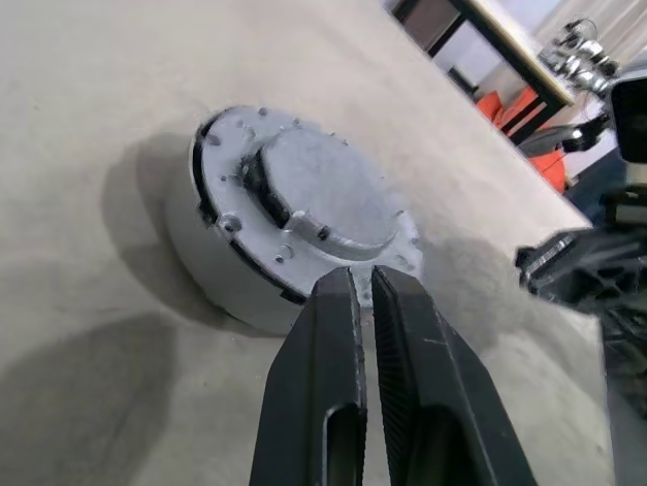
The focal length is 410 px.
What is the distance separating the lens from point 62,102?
0.506ft

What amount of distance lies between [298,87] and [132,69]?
0.112 meters

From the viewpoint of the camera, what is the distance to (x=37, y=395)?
0.100 metres

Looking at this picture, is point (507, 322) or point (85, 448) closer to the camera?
point (85, 448)

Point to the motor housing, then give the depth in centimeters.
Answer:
(217,266), 12.8 centimeters

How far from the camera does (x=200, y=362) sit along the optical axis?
0.428ft

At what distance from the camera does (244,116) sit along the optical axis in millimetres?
154

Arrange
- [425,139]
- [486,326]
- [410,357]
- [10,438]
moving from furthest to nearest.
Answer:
[425,139], [486,326], [10,438], [410,357]

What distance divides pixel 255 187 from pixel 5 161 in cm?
8.1

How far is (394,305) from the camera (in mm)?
76

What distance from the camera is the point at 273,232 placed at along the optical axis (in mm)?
132

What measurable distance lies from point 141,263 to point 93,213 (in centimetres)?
2.4

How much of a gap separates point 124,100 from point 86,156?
1.64 inches

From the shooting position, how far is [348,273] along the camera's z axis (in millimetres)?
92

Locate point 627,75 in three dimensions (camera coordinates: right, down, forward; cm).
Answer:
(12.7, -7.0, 16.2)

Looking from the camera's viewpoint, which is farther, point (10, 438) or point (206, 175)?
point (206, 175)

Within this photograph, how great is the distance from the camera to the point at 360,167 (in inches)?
6.78

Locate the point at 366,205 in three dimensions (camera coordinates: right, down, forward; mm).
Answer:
(17, -14, 154)
